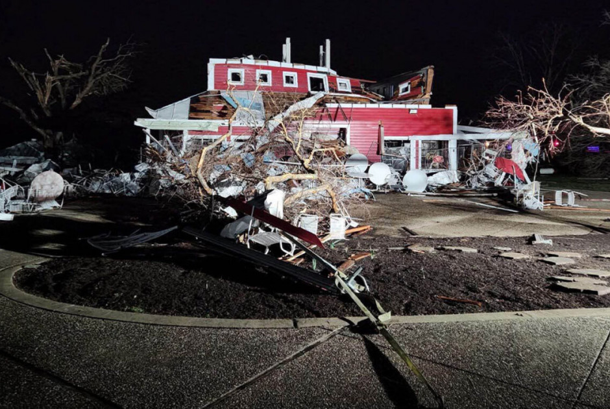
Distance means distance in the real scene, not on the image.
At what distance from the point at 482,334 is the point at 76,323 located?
3.22m

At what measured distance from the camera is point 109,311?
3756 millimetres

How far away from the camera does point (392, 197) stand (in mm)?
14172

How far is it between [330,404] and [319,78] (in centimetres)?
2217

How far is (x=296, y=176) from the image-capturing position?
6.58m

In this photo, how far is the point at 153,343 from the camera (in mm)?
3105

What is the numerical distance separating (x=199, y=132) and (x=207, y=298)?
16628 mm

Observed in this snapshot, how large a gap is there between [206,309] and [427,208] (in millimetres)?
8982

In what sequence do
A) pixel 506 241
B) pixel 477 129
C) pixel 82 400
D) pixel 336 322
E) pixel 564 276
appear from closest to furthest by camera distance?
pixel 82 400
pixel 336 322
pixel 564 276
pixel 506 241
pixel 477 129

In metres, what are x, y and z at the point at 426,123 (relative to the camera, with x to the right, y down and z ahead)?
(5.98, -4.00, 21.00)

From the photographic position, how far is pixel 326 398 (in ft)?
7.79

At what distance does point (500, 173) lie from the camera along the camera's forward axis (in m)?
17.6

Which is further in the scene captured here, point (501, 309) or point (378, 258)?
point (378, 258)

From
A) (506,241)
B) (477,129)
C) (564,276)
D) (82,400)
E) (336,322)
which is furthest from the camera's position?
(477,129)

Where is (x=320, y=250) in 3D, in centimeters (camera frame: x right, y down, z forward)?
(22, 65, 605)

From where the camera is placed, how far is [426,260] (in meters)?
5.52

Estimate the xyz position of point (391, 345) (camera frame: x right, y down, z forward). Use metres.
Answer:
(0.60, 0.97, 2.95)

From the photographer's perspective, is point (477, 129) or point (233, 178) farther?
point (477, 129)

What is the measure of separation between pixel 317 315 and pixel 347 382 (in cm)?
112

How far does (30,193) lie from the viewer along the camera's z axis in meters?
10.6

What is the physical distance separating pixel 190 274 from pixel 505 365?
333cm

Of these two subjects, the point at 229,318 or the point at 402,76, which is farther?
the point at 402,76

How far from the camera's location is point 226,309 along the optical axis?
380cm
